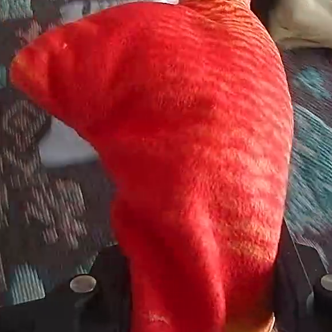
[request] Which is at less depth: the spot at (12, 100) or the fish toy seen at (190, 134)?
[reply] Should be the fish toy seen at (190, 134).
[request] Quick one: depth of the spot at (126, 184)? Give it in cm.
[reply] That's 9.7 cm.
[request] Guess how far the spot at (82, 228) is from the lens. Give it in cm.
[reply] 18.1 cm.
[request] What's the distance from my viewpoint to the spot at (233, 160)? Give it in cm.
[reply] Estimated at 9.4 cm.
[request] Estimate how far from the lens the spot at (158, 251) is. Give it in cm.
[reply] Its depth is about 8.9 cm.
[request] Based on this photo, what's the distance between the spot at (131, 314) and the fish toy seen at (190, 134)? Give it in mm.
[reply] Close to 49 mm.
